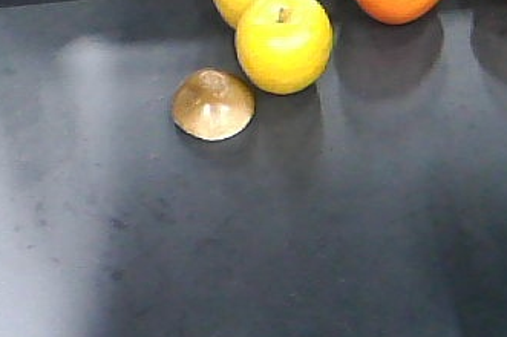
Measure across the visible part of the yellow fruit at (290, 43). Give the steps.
Real span: about 7.7 cm
Opposite edges: (236, 43), (331, 43)
Apparent span = 331 - 236 = 95 px
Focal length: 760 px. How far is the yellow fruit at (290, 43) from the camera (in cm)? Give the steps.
Depth = focal length * real span / apparent span = 760 * 7.7 / 95 = 61.6 cm
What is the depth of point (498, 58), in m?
0.658
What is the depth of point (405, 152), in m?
0.606
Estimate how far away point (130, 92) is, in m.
0.668
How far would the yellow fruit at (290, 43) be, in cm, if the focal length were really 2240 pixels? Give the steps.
Depth = focal length * real span / apparent span = 2240 * 7.7 / 95 = 181.6 cm
